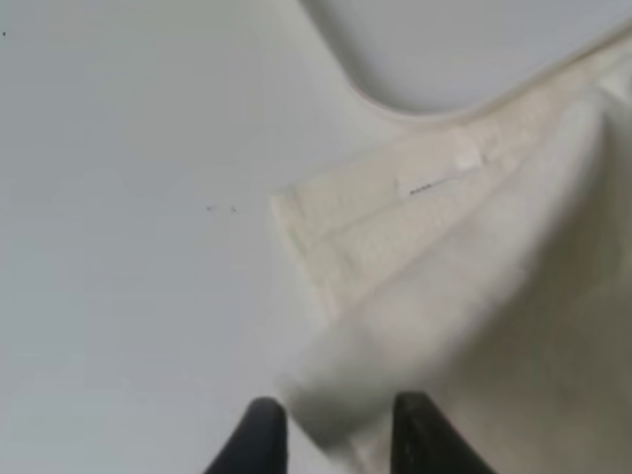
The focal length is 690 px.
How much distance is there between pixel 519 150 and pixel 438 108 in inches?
1.13

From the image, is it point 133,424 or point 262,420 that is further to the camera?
point 133,424

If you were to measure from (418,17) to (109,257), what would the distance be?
13.0 cm

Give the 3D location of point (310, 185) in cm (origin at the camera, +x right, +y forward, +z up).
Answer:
(-0.2, 22.6, 1.7)

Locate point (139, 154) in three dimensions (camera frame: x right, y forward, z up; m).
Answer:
(-0.060, 0.238, 0.028)

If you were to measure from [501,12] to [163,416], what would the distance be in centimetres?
17.1

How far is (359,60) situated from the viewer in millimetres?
235

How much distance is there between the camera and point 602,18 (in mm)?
228

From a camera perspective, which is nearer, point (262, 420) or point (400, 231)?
point (262, 420)

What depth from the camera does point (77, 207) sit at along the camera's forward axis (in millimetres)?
237

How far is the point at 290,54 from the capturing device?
0.777ft

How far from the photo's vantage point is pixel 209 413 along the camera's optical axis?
0.210m

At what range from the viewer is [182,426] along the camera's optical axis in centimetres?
21.1

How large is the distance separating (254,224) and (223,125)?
1.46 inches

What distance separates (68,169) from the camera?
0.243 m

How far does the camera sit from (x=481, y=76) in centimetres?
22.9
